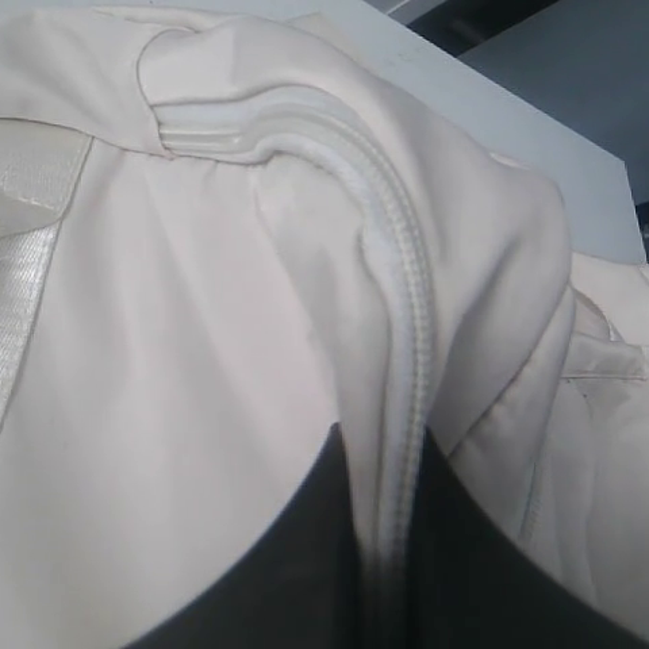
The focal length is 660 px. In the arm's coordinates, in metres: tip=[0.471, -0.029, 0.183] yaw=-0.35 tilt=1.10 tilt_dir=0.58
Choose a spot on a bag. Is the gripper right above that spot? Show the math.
Bag: pixel (406, 419)
Where the gripper would land: (64, 520)
Error right in the picture ≈ -0.007 m, ignoring height (the point only appears right of the landing spot because of the viewpoint)
Error up in the picture ≈ 0.006 m
Picture right, in the arm's axes = (cos(yaw), sin(yaw)) = (cos(-0.35), sin(-0.35)) = (0.939, -0.343)
Picture up, in the arm's axes = (-sin(yaw), cos(yaw)) = (0.343, 0.939)
Move = error right × picture right + error up × picture up = -0.007 × (0.939, -0.343) + 0.006 × (0.343, 0.939) = (-0.005, 0.008) m
Goal = tip + move = (0.471, -0.029) + (-0.005, 0.008) = (0.466, -0.021) m
Distance to move = √((-0.005)² + 0.008²) = 0.009 m
Lined up (within 0.02 m)? 0.009 < 0.02, so yes
